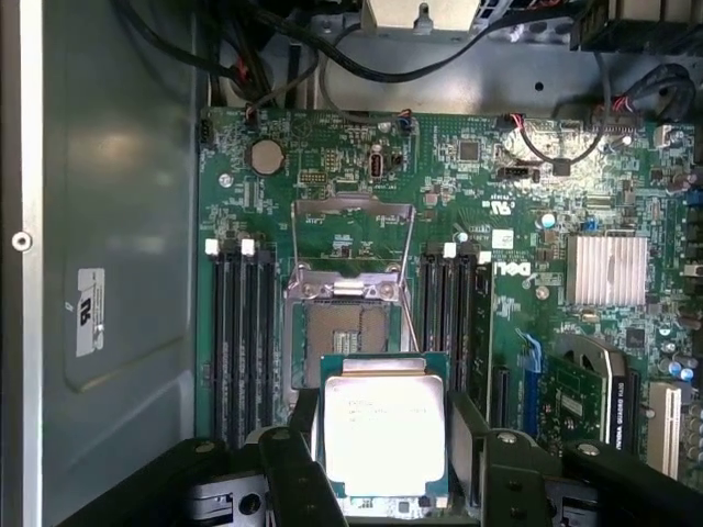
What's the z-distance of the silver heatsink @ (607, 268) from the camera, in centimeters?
about 25.8cm
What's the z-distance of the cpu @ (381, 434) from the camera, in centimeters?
about 13.5cm
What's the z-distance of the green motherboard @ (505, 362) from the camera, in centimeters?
about 26.9cm
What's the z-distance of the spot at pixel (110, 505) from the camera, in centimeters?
about 7.8cm
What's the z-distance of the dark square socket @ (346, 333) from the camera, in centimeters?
about 25.7cm
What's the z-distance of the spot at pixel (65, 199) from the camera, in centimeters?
about 13.2cm
